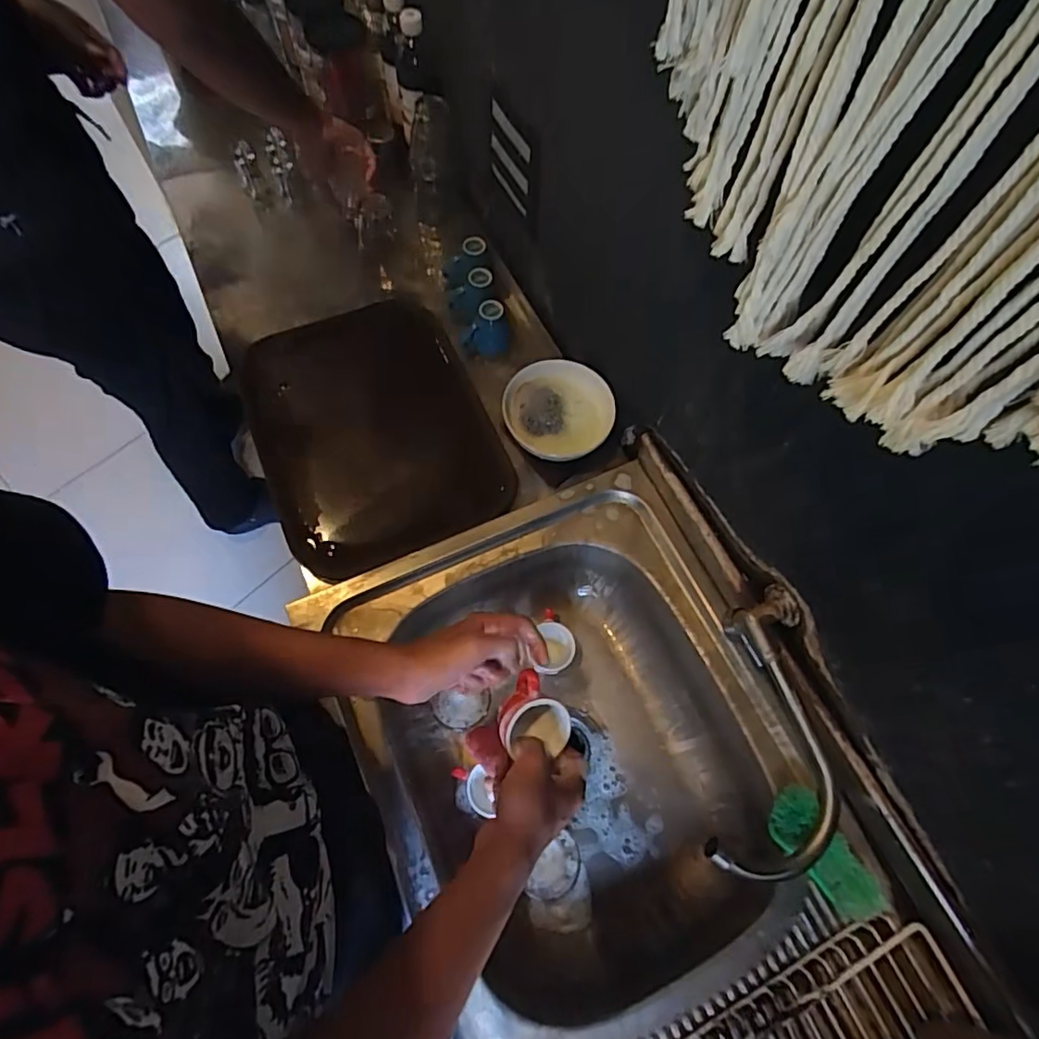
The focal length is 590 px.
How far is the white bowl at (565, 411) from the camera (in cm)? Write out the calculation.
Opposite edges: (501, 411), (615, 411)
Actual size ~ 15.6 cm
Size in the image = 615 - 501 = 114 px
Depth = focal length * actual size / size in the image = 590 * 15.6 / 114 = 80.7 cm
